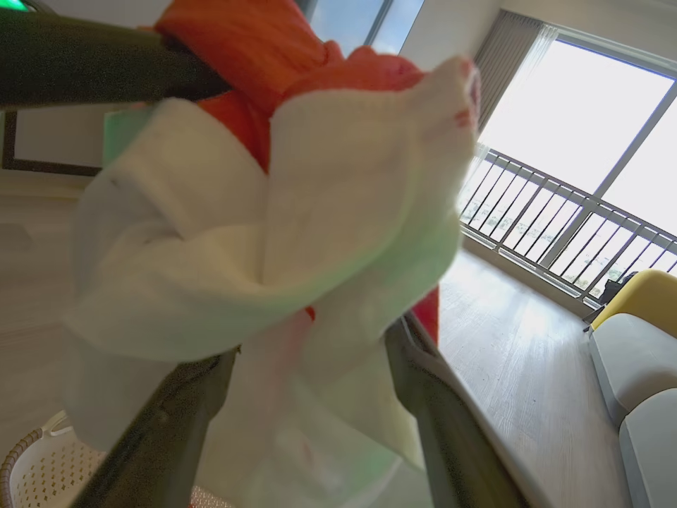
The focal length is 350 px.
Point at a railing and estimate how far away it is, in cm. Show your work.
Pixel: (540, 221)
Opposite edges: (550, 281), (592, 196)
Size in the image = sqrt((592 - 550)^2 + (281 - 196)^2) = 95 px
Physical size: about 81.8 cm
Depth = focal length * physical size / size in the image = 350 * 81.8 / 95 = 301.4 cm
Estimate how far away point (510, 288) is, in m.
2.782
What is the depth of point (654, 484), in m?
0.927
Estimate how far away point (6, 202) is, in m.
1.046
